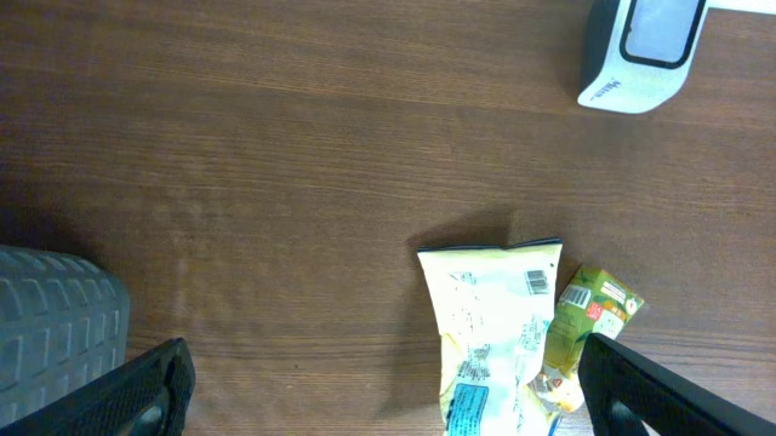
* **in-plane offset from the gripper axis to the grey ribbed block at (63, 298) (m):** left 0.225 and down 0.096
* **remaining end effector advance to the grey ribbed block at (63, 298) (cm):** 14.6
